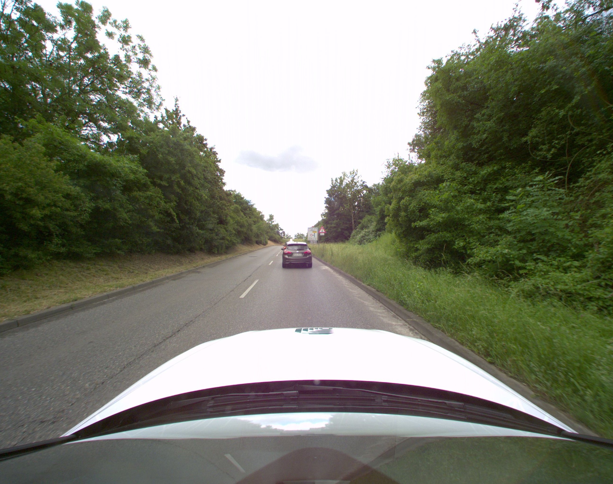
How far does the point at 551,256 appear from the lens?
4.52 meters

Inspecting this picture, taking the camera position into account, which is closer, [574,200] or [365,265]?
[574,200]

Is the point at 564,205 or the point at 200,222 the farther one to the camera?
the point at 200,222

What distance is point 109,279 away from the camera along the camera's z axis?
8.34m

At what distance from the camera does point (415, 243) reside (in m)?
8.71

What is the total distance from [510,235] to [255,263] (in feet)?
45.9

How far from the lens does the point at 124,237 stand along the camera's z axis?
11120 millimetres

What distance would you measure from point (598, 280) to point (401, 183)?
18.0ft

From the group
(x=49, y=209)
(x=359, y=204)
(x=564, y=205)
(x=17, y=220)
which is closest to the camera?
(x=564, y=205)

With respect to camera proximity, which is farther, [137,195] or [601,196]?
[137,195]

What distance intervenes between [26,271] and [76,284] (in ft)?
3.67

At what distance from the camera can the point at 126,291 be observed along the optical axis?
7.00m

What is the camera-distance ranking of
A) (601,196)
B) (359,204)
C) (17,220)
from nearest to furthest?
(601,196)
(17,220)
(359,204)

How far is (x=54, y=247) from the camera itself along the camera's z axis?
7.22 m

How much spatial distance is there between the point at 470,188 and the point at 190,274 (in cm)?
1212

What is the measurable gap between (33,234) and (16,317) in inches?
161

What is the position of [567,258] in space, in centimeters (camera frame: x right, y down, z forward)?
(487, 34, 435)

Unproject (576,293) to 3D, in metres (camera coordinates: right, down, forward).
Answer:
(4.37, 0.86, 3.77)

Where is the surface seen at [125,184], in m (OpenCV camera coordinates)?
(-7.93, -2.39, 9.83)

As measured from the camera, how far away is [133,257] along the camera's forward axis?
11189 millimetres

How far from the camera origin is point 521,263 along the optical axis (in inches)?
197

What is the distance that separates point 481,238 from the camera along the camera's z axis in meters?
6.41

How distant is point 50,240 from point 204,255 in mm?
11424
